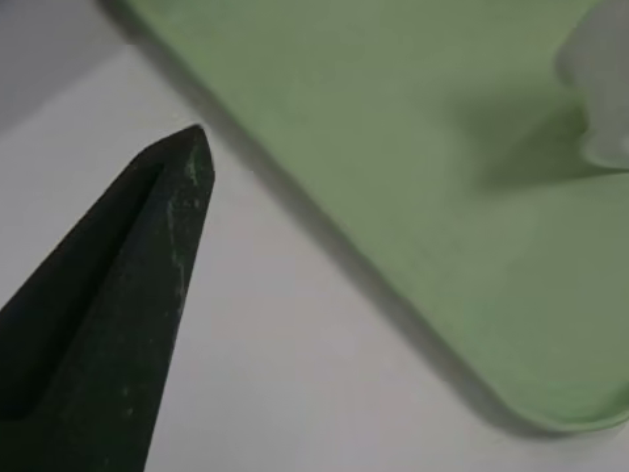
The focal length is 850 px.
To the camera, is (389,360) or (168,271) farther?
(389,360)

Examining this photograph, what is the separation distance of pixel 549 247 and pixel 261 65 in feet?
0.419

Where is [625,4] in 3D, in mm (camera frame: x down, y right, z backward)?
(-71, 95, -244)

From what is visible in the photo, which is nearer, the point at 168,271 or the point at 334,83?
the point at 168,271

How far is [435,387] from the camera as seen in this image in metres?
0.290

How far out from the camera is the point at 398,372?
0.292m

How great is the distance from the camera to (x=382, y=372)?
0.292 m

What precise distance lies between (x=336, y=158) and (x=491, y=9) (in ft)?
0.293

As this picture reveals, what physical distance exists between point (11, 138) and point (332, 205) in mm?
117

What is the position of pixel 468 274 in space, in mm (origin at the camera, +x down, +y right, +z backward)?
(14, 55, -299)

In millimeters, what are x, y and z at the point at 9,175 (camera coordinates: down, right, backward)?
(-22, -104, -317)

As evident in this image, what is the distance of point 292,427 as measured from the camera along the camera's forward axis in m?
0.288

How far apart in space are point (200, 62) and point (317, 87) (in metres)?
0.045

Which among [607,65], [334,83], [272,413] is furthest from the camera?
[334,83]

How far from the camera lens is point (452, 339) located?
287 millimetres

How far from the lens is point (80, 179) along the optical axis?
31.6 centimetres

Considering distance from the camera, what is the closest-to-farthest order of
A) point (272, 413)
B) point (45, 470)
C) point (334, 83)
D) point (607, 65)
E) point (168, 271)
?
1. point (45, 470)
2. point (168, 271)
3. point (607, 65)
4. point (272, 413)
5. point (334, 83)

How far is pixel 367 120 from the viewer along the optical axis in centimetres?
31.7

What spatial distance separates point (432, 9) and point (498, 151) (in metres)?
0.065

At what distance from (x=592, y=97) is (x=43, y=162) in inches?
7.60

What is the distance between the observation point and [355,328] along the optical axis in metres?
0.297

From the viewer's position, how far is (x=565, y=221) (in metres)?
0.303
